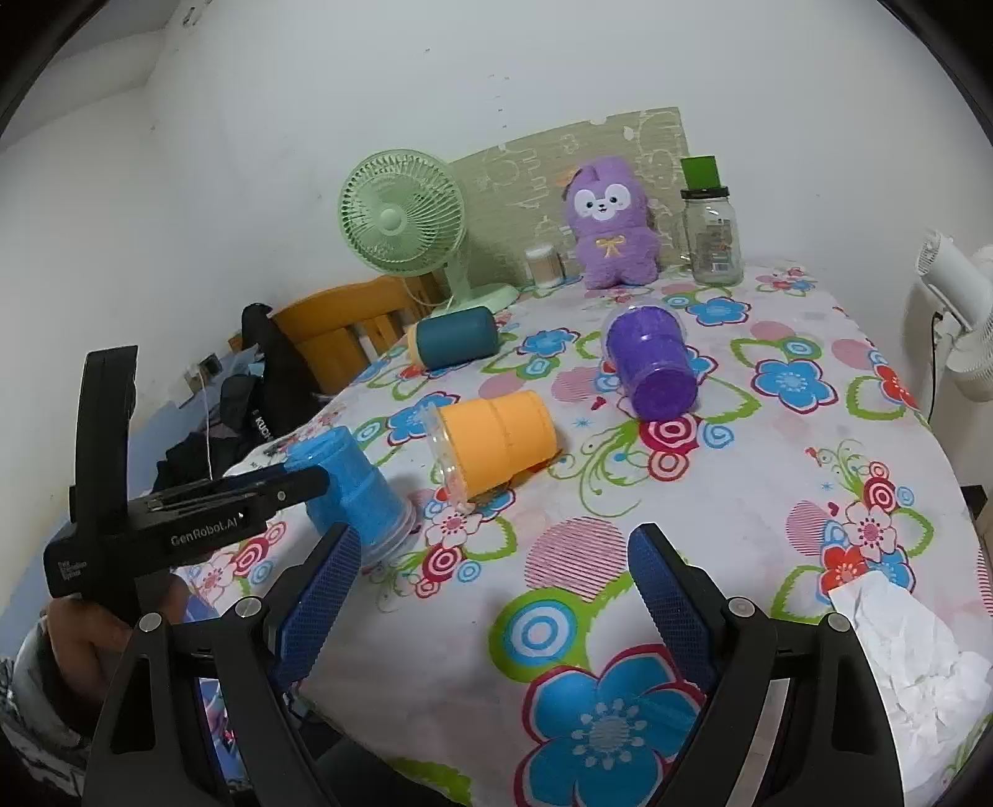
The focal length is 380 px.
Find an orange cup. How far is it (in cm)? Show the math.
Pixel: (484, 441)
Endpoints: (439, 460), (552, 421)
Apparent size = √((552 - 439)² + (460 - 421)²) = 120 px
Real size ≈ 7.9 cm
Depth = focal length × real size / apparent size = 380 × 7.9 / 120 = 25.0 cm
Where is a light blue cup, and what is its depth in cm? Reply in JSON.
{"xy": [360, 497], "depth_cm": 22.8}
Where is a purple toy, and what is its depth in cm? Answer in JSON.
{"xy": [605, 197], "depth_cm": 49.6}
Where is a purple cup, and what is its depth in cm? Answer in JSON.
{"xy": [643, 334], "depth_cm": 26.6}
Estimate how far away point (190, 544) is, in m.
0.113
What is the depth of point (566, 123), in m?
0.492
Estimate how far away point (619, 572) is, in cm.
18.7
